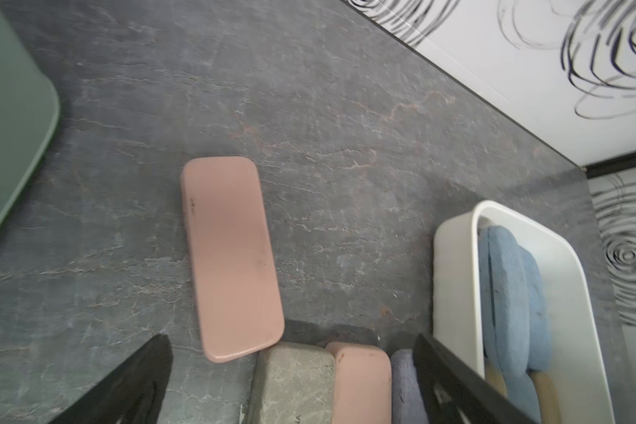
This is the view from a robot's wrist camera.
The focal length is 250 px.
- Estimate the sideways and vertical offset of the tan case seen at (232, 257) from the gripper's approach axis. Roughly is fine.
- 5 centimetres to the left / 5 centimetres down
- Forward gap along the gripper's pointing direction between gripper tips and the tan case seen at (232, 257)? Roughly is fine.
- 11 centimetres
